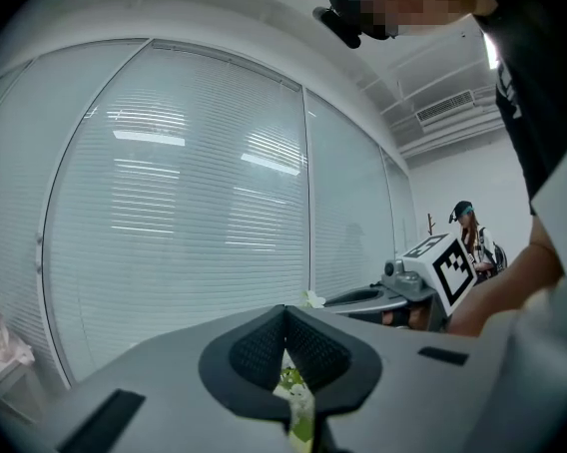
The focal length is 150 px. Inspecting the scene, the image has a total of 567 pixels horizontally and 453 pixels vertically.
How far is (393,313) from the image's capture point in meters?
0.126

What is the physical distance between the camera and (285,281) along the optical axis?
2.040 feet

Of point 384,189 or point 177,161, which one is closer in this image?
point 177,161

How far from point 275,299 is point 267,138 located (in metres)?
0.749

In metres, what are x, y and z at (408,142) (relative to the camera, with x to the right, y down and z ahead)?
(2.150, -1.480, 1.968)

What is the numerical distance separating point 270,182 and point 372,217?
0.877m

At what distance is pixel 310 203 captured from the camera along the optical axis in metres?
0.730

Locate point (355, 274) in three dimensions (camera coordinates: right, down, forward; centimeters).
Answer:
(45.8, 30.4, 86.9)

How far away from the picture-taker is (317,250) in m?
0.722

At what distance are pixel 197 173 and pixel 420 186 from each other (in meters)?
2.977

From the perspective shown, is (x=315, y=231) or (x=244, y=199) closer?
(x=244, y=199)

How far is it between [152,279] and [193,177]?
1.259 ft

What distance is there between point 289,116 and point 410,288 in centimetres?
98.7

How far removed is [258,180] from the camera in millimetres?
628

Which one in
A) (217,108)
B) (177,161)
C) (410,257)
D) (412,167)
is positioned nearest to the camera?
(410,257)

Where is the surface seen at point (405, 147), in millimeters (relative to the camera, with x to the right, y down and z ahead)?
(1922, -1275, 1844)

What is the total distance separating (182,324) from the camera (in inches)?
15.68

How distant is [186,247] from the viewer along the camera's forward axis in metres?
0.454

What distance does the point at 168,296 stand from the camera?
0.396m

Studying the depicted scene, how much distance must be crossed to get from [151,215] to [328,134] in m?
1.115

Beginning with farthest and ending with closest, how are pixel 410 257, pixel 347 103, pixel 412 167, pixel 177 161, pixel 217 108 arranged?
pixel 412 167
pixel 347 103
pixel 217 108
pixel 177 161
pixel 410 257

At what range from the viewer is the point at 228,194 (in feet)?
1.823

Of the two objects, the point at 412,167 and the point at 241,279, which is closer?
the point at 241,279
